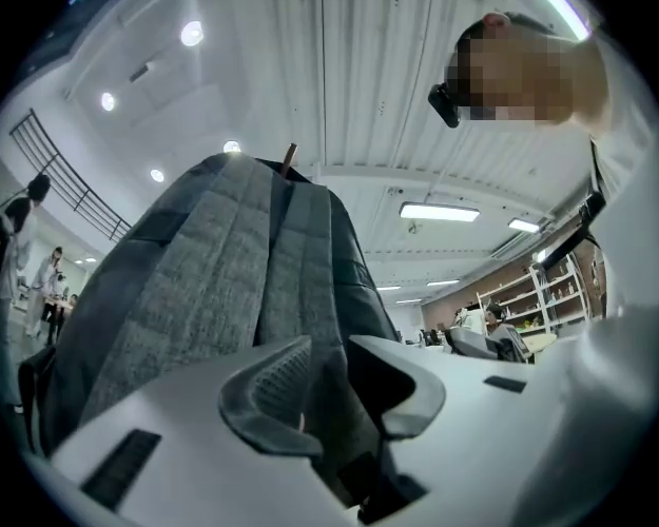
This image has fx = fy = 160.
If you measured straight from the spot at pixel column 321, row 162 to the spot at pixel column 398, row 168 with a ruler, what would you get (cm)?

The 3D distance between the spot at pixel column 321, row 162 and the spot at pixel column 398, row 168 comes to 81.0 centimeters.

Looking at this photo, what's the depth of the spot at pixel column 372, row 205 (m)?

The spot at pixel column 372, row 205 has a depth from the camera of 1.943 meters.

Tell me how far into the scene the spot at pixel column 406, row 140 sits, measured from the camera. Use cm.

Along the camera's viewing axis, the spot at pixel column 406, row 140 is 118.0 centimeters out.

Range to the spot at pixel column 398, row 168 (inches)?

The spot at pixel column 398, row 168 sits 57.4 inches from the camera.

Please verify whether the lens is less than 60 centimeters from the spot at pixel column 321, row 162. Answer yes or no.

No.

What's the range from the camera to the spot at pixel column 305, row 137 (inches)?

The z-distance from the camera to the spot at pixel column 305, row 137 is 46.4 inches.

